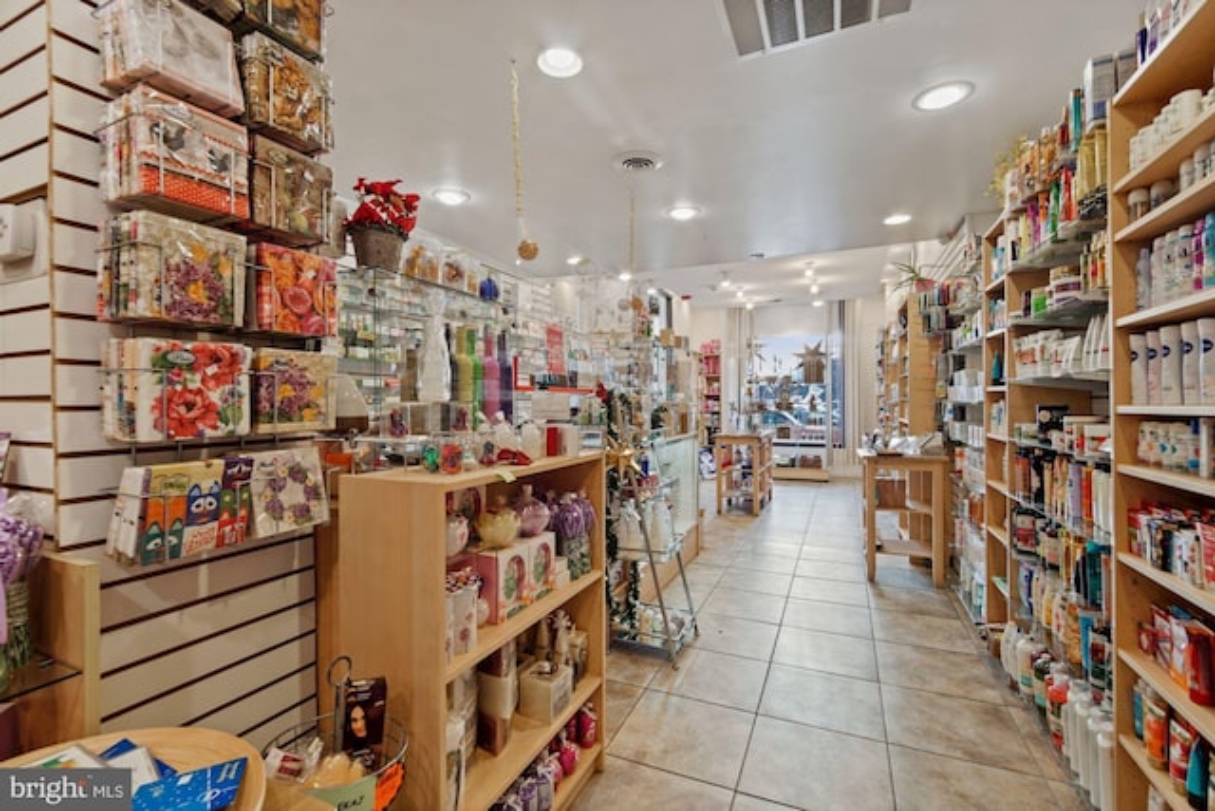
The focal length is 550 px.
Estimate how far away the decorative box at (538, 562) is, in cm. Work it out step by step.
Edge pixels: (537, 535), (542, 595)
Actual size: about 19.9 cm
Size in pixels = sqrt((542 - 537)^2 + (595 - 535)^2) = 60 px
Depth = focal length * actual size / size in pixels = 550 * 19.9 / 60 = 182.4 cm
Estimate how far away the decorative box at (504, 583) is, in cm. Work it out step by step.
Edge pixels: (485, 550), (500, 623)
Actual size: about 21.8 cm
Size in pixels = sqrt((500 - 485)^2 + (623 - 550)^2) = 75 px
Depth = focal length * actual size / size in pixels = 550 * 21.8 / 75 = 159.9 cm
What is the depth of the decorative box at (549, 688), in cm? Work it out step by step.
Edge pixels: (545, 661), (545, 722)
Actual size: about 20.9 cm
Size in pixels = 722 - 661 = 61 px
Depth = focal length * actual size / size in pixels = 550 * 20.9 / 61 = 188.4 cm
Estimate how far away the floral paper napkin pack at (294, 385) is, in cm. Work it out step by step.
Edge pixels: (294, 350), (294, 432)
Actual size: about 19.8 cm
Size in pixels = 432 - 350 = 82 px
Depth = focal length * actual size / size in pixels = 550 * 19.8 / 82 = 132.8 cm
